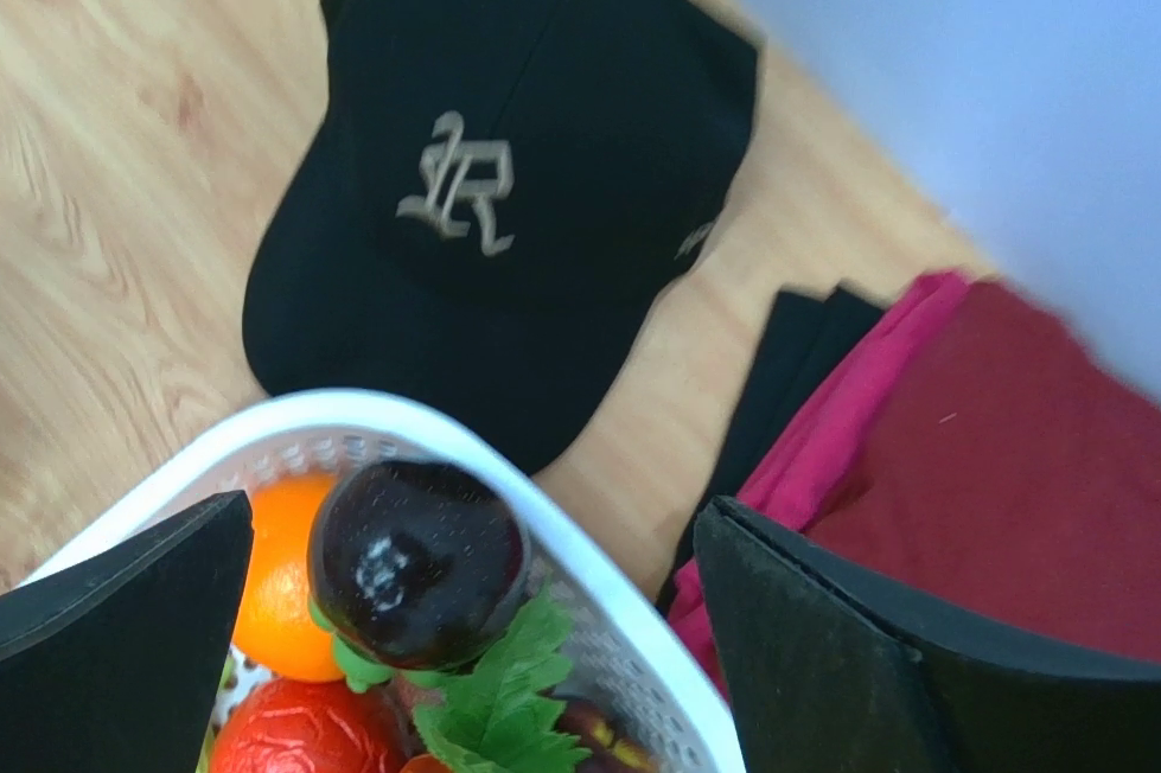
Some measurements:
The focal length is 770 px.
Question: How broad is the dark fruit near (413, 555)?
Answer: It measures about 0.062 m.

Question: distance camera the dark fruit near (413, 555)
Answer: Roughly 0.204 m from the viewpoint.

